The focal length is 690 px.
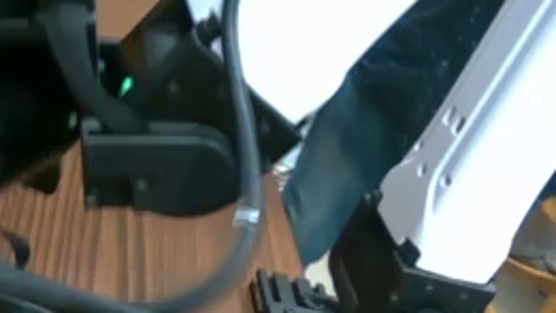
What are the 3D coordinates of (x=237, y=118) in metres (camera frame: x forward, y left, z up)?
(0.256, 0.014, 0.013)

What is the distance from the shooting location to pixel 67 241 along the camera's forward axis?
0.497 meters

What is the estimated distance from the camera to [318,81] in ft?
0.870

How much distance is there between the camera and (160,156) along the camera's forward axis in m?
0.251

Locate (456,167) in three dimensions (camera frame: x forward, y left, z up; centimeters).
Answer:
(31.5, -8.3, -0.5)

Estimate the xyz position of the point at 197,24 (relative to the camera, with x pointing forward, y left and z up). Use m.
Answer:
(0.257, 0.028, 0.046)

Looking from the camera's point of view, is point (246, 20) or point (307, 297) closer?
point (246, 20)

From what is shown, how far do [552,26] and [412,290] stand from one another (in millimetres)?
136

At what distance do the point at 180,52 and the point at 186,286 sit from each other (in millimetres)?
287

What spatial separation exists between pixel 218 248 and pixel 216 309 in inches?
3.09

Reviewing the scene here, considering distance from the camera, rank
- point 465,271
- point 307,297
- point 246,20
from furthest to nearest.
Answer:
point 307,297 → point 465,271 → point 246,20

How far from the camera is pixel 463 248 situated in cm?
32.8

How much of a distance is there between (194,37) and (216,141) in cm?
3.7

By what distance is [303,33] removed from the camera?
25.8 cm

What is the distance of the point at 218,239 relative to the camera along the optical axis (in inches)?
22.86

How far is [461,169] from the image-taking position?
313 mm

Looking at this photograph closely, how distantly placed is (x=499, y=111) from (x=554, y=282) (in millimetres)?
1827

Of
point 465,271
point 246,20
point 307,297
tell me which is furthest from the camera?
point 307,297

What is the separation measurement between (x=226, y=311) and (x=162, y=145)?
281mm

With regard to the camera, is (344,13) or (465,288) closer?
(344,13)

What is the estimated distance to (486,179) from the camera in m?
0.315

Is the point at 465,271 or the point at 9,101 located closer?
the point at 9,101

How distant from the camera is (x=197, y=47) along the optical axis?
249 millimetres
